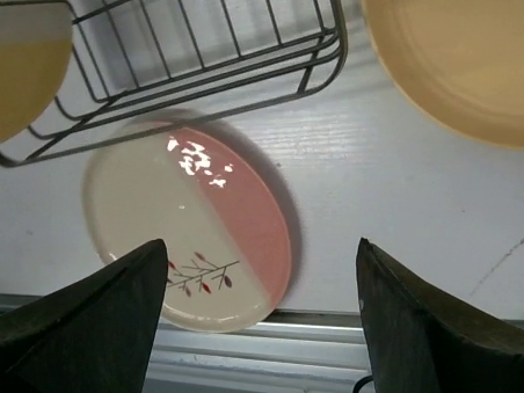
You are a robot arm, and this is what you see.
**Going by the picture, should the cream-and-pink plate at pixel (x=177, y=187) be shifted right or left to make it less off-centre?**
right

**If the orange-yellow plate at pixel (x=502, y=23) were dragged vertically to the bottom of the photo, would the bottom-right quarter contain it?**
yes

